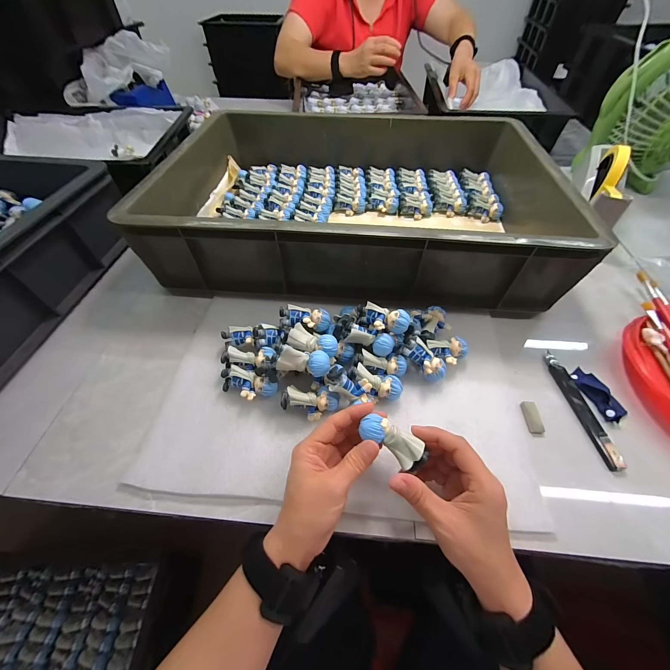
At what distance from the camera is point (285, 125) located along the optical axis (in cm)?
62.8

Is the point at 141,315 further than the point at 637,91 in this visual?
No

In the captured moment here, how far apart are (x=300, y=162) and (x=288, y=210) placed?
191 millimetres

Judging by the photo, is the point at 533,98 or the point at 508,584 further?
the point at 533,98

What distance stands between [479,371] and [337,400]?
0.185m

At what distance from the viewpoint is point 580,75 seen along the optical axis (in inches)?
34.80

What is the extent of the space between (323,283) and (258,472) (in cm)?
28.3

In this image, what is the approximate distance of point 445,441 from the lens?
25.0cm

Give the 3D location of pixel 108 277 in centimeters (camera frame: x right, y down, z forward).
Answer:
(-36.6, -9.3, 47.5)

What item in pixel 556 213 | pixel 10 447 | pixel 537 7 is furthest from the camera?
pixel 537 7

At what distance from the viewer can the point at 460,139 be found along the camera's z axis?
0.625 meters

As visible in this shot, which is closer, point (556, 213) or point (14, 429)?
point (14, 429)

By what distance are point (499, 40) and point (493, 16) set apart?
13.1cm

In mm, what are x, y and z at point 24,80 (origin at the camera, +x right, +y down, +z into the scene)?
(-781, -640, 741)

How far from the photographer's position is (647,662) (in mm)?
405

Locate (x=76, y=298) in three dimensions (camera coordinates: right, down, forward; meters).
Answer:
(-0.382, -0.054, 0.436)

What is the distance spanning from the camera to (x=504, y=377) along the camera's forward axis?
1.190 feet

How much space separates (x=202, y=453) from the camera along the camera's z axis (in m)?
0.310

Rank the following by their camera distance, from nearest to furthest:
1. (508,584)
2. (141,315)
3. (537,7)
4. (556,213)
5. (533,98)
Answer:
(508,584) < (141,315) < (556,213) < (533,98) < (537,7)

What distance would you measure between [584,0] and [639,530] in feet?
7.208

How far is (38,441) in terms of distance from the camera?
319mm

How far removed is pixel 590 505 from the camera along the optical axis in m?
0.279

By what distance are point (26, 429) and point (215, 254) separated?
0.979 ft
